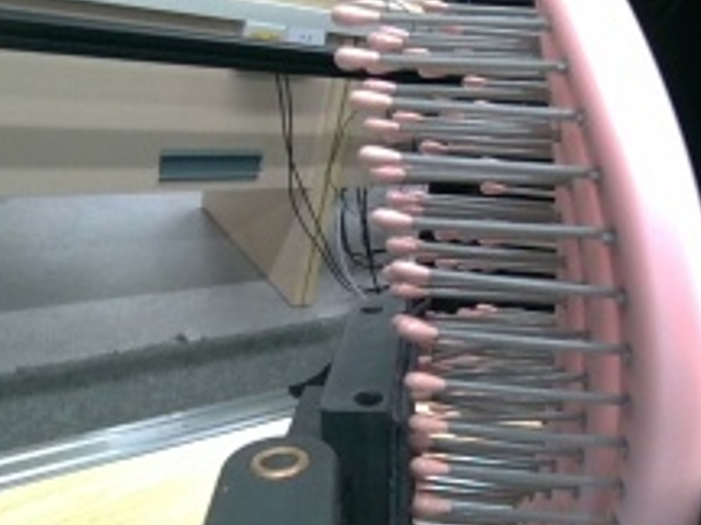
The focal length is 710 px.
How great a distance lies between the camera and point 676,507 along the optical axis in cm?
6.7

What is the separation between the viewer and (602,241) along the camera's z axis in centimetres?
7.2

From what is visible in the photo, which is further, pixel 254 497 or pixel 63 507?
pixel 63 507

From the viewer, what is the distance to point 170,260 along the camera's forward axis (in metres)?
1.870

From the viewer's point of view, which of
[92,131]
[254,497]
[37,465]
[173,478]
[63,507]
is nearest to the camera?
[254,497]

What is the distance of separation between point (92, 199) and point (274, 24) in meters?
0.952

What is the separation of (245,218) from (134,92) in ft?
2.133

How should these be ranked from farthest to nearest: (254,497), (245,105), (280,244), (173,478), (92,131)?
(280,244)
(245,105)
(92,131)
(173,478)
(254,497)

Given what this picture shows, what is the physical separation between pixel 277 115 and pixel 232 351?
520mm

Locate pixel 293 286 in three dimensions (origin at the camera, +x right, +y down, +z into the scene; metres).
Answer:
(-0.137, 0.063, 1.807)

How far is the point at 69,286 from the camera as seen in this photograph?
5.537 ft

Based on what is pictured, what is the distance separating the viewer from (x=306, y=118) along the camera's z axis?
155.0cm

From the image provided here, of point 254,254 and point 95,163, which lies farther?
point 254,254

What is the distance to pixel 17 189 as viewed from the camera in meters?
1.340

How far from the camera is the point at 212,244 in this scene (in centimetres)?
199.3

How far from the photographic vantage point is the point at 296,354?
5.332 ft

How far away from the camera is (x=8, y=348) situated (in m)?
1.464

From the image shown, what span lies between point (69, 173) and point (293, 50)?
0.540 m

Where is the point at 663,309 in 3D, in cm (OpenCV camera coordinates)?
(3.1, 0.5, 6.6)

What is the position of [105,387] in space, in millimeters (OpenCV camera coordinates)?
(-470, 245, 1417)

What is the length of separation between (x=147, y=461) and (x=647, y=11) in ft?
3.954

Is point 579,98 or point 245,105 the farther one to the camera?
point 245,105
